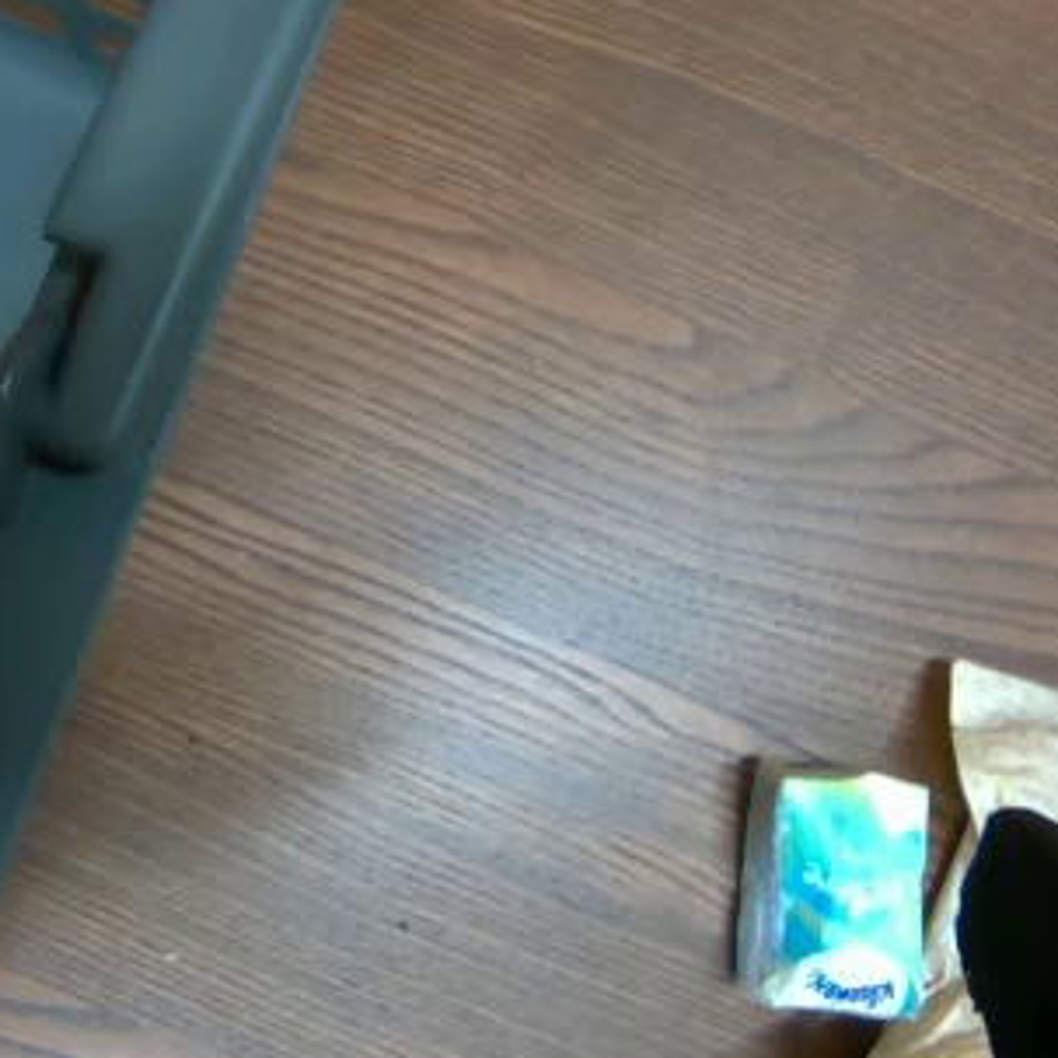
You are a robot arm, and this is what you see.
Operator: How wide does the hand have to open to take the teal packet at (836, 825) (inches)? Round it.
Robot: 2 in.
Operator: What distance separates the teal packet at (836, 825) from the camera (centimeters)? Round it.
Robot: 35 cm.
